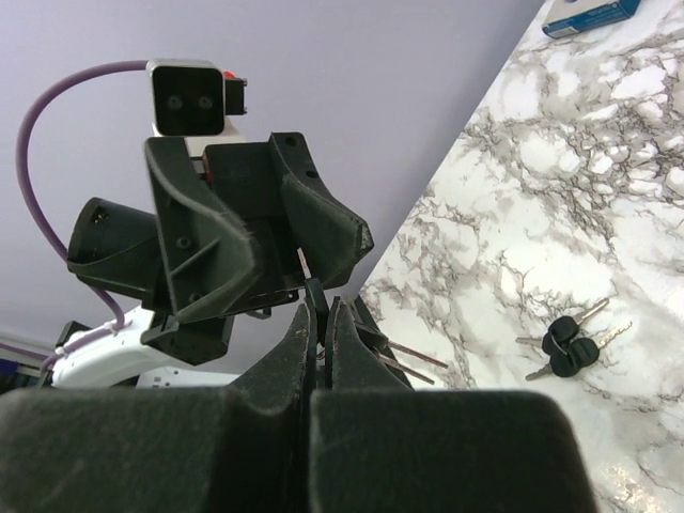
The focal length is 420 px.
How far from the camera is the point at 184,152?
8.64 inches

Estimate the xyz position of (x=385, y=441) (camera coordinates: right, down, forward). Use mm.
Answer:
(3, 14, 32)

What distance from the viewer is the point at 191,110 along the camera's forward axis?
25.5cm

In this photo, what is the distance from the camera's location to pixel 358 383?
0.081 meters

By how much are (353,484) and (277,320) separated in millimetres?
821

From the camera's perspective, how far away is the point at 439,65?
69.5cm

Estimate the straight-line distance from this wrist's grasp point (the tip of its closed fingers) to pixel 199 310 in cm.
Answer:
7.4

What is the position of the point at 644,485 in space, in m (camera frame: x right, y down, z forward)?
(0.231, 0.175, 0.320)

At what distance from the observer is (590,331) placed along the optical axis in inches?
15.76

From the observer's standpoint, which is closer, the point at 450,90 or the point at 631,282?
the point at 631,282

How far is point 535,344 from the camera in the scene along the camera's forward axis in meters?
0.443

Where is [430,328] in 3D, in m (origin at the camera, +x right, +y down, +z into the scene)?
(0.121, 0.099, 0.595)

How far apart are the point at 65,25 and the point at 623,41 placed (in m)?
0.703

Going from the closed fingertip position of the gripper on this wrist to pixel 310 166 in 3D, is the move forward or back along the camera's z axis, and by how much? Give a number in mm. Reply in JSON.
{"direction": "forward", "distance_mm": 99}

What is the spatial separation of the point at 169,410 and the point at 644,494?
41.0cm

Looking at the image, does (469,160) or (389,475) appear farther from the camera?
(469,160)

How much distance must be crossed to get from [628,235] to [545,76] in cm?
30.2

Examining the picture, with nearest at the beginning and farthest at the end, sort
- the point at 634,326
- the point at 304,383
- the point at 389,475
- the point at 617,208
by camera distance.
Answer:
the point at 389,475
the point at 304,383
the point at 634,326
the point at 617,208

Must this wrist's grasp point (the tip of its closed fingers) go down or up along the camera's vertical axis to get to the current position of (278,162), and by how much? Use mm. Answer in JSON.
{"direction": "up", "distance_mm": 77}

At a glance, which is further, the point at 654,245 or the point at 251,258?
the point at 654,245

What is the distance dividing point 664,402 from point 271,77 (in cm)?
61.7

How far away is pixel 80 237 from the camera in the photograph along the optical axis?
10.70 inches

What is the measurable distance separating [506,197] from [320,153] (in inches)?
12.19

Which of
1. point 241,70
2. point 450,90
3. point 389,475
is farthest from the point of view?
point 450,90

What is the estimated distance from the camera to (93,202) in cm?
28.5

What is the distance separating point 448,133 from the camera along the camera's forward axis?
0.748 metres

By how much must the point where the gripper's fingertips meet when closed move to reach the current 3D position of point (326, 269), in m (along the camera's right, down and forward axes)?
(-0.003, -0.014, 0.062)
